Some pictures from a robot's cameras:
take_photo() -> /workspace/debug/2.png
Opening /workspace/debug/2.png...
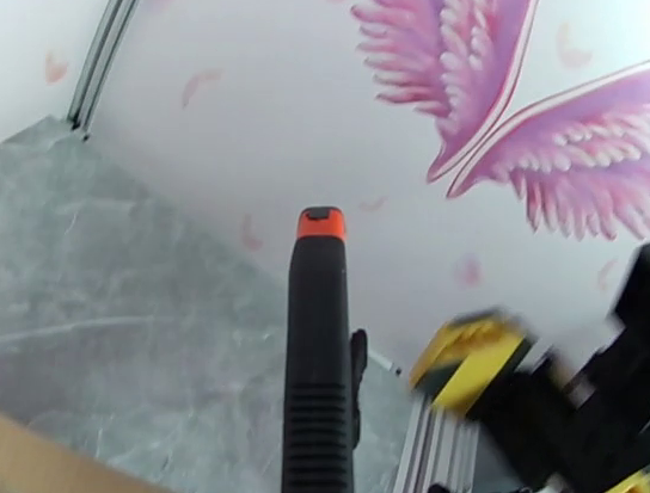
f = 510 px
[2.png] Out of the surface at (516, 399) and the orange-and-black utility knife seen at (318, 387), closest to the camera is the orange-and-black utility knife seen at (318, 387).
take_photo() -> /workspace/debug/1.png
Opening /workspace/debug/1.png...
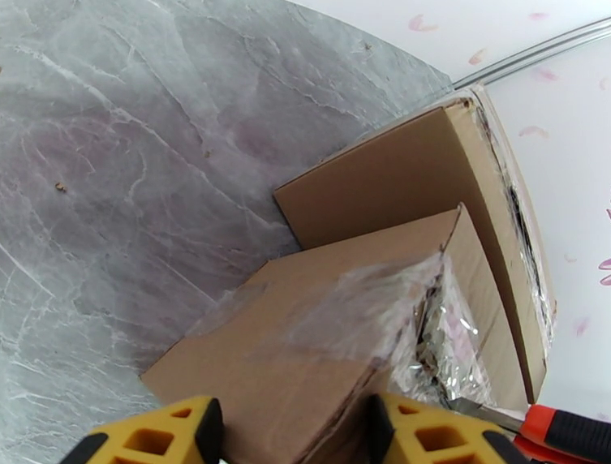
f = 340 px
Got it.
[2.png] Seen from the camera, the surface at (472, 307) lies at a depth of 722 mm.
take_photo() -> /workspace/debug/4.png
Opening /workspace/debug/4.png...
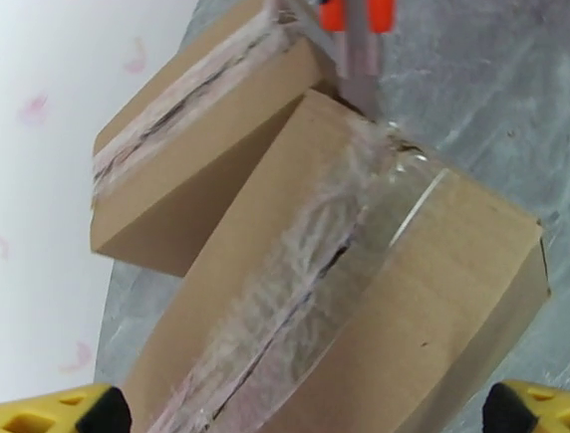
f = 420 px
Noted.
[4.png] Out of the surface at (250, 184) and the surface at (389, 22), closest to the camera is the surface at (389, 22).
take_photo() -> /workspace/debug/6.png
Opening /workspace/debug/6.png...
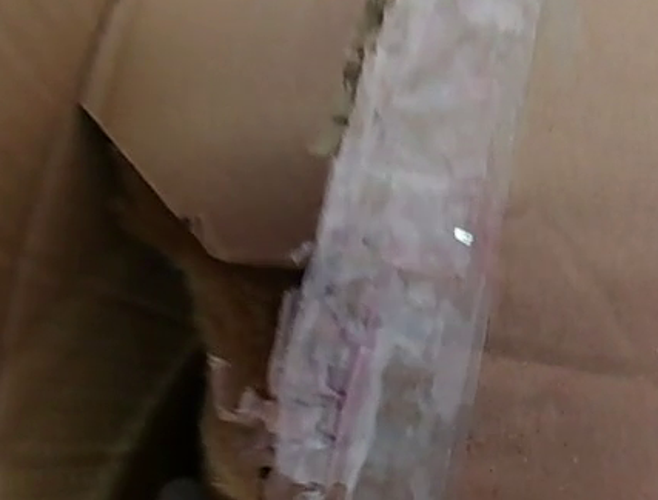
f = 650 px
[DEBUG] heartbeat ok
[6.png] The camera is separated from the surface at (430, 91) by 86 mm.
